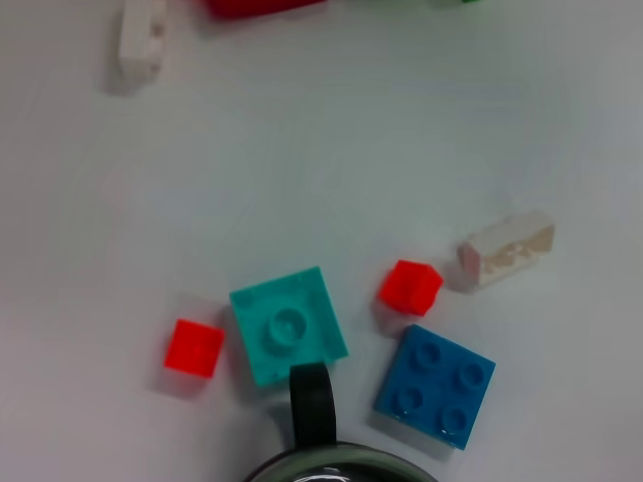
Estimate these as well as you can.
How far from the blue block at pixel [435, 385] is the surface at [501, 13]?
approx. 150 mm
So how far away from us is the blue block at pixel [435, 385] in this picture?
approx. 209 mm
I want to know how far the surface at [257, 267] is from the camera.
approx. 217 mm
